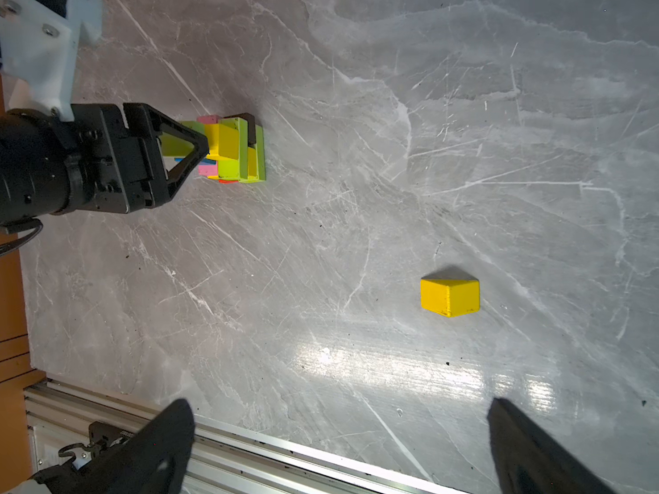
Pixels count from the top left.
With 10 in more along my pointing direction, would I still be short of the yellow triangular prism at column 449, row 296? no
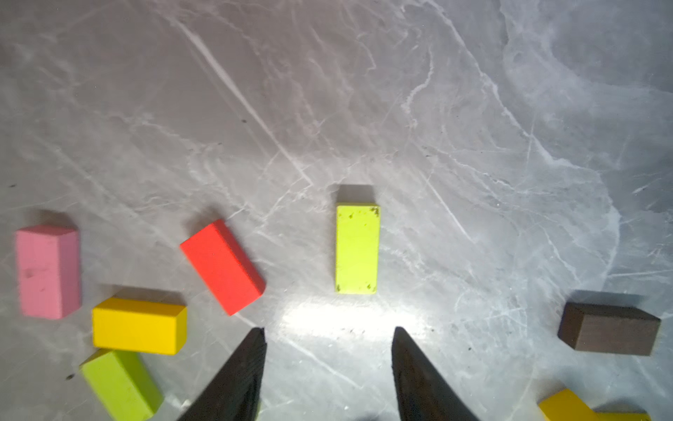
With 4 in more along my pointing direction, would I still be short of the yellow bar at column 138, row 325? no
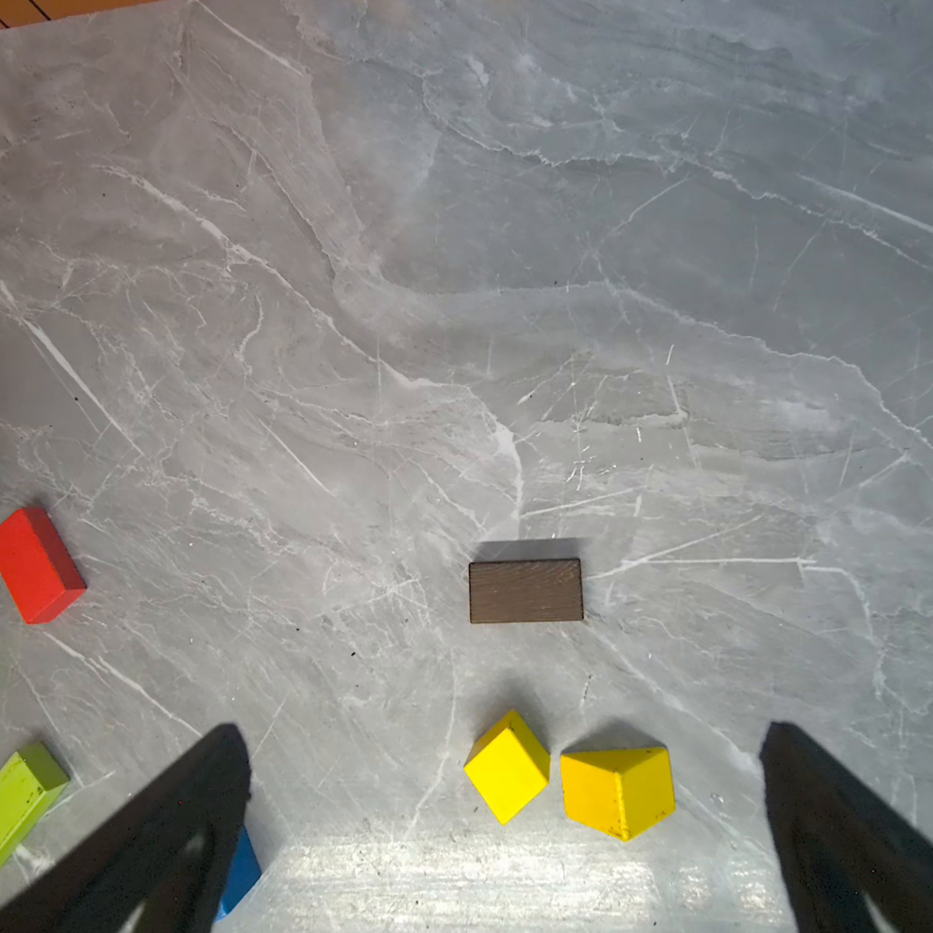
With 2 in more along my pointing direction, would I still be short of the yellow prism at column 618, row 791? yes
